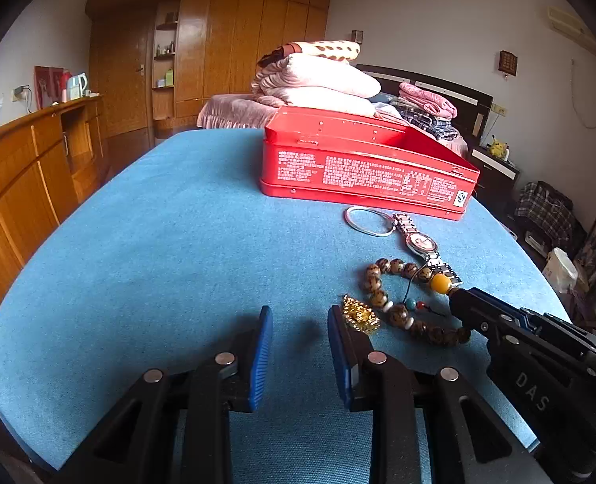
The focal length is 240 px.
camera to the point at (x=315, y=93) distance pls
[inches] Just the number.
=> 43.0
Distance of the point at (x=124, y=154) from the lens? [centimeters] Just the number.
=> 202.1
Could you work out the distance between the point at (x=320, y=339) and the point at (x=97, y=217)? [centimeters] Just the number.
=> 24.6
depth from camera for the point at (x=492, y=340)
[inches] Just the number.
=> 3.4
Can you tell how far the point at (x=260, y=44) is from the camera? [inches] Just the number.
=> 103.1
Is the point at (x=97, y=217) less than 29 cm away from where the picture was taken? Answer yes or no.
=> Yes
